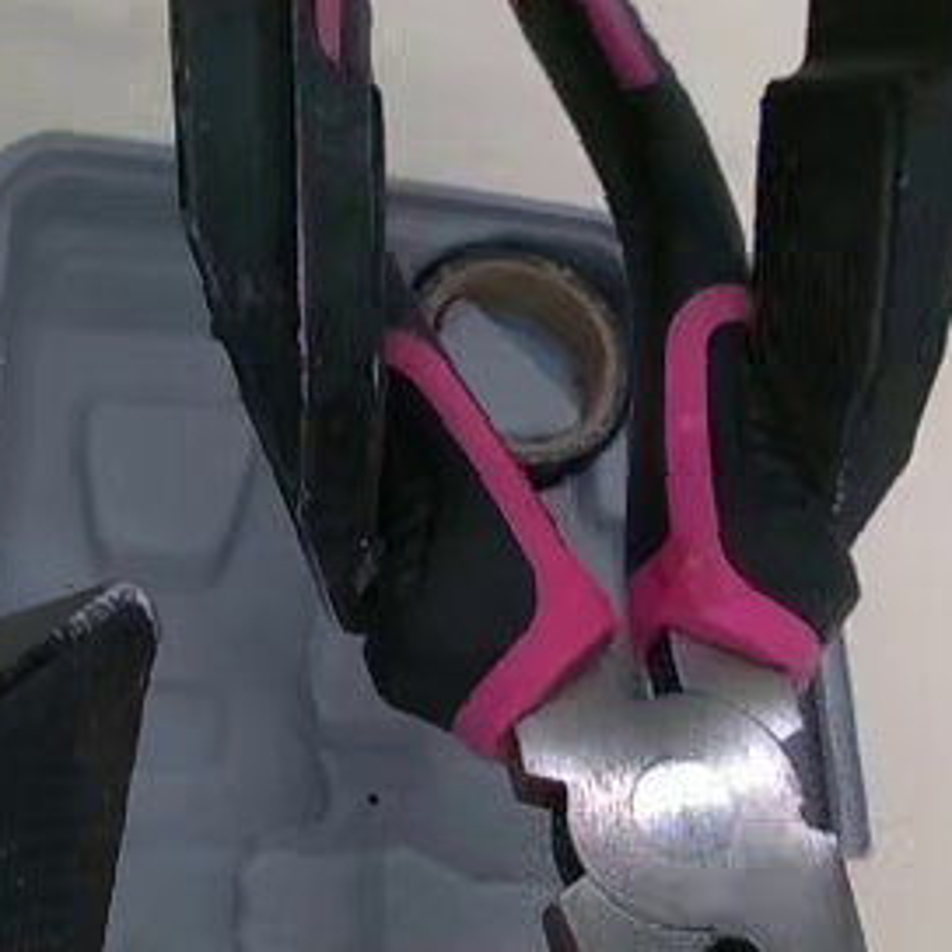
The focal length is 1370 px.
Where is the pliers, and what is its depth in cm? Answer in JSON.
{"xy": [705, 932], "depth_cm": 10.9}
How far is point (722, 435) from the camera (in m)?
0.128
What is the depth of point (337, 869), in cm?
20.2
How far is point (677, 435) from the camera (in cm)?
12.7
